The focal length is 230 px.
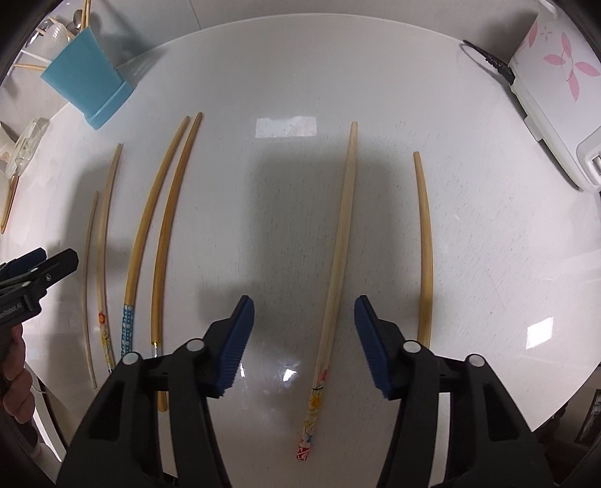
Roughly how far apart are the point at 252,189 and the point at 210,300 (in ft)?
0.25

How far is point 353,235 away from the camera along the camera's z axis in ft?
0.46

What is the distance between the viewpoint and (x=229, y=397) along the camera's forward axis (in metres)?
0.12

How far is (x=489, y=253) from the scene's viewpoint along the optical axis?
132 millimetres

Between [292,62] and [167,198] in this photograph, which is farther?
[292,62]

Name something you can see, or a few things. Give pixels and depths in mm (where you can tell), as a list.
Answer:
- floral rice cooker (556, 86)
- plain bamboo chopstick (425, 240): 136 mm
- flower-painted chopstick (340, 240): 139 mm
- white counter (286, 75): 172 mm

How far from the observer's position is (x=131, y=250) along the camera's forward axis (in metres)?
0.14

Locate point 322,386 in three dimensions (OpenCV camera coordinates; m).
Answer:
(0.010, 0.085, 0.120)

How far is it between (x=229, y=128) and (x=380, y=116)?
121mm

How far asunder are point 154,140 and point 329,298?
20.3cm

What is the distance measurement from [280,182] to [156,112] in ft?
0.56

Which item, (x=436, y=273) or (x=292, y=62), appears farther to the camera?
(x=292, y=62)

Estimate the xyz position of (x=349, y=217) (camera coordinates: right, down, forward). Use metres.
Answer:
(0.027, -0.017, 0.141)

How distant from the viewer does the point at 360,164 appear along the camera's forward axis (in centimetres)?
14.9

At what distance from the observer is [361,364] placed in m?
0.12

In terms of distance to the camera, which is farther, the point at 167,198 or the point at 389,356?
the point at 167,198

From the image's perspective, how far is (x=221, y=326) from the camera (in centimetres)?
8.6

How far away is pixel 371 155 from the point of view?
0.15 meters
